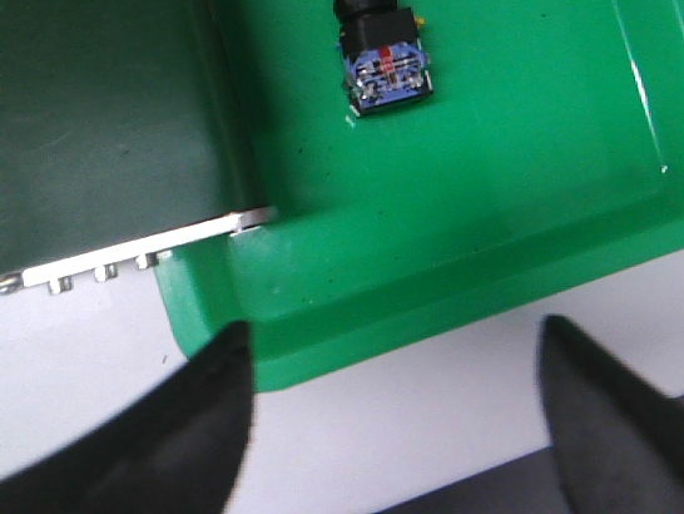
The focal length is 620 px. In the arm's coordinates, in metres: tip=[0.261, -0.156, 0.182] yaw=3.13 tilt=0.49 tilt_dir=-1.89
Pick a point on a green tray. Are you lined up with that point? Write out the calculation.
Green tray: pixel (571, 153)
Going straight down, the gripper lands at: (355, 310)
Offset right in the picture ≈ 0.107 m
Offset up in the picture ≈ 0.072 m
Picture right, in the arm's axes = (cos(yaw), sin(yaw)) = (cos(3.13), sin(3.13)) = (-1.000, 0.012)
Picture up, in the arm's axes = (-sin(yaw), cos(yaw)) = (-0.012, -1.000)
Move = offset right × picture right + offset up × picture up = 0.107 × (-1.000, 0.012) + 0.072 × (-0.012, -1.000) = (-0.108, -0.071) m
New position = tip + move = (0.261, -0.156) + (-0.108, -0.071) = (0.153, -0.227) m
Length of the move = √((-0.108)² + (-0.071)²) = 0.129 m
Lined up (within 0.02 m)? 0.129 ≥ 0.02, so no
